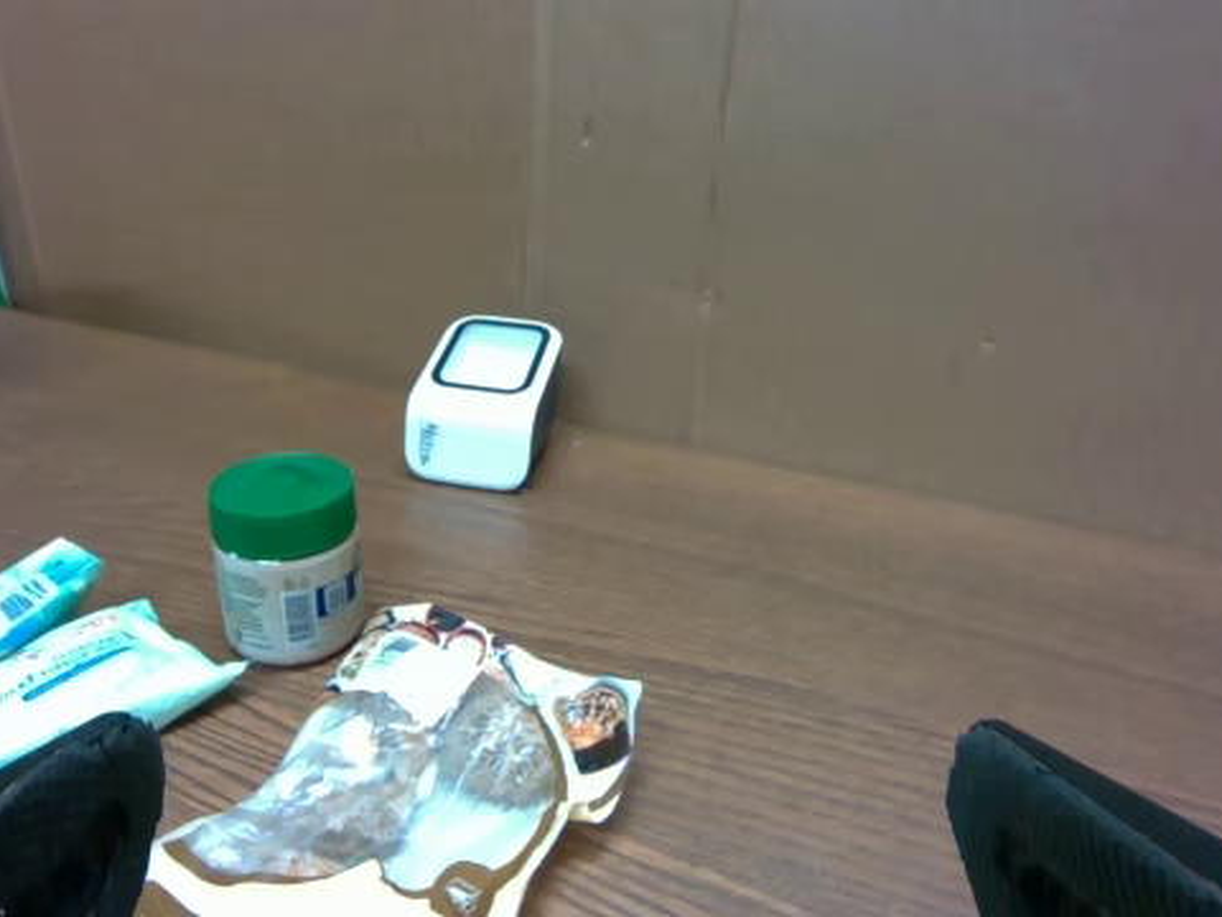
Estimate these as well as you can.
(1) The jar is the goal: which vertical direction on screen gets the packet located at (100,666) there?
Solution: Up.
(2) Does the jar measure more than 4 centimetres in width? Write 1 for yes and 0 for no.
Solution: 1
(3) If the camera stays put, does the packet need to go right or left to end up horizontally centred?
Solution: Right.
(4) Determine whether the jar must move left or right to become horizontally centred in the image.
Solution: Right.
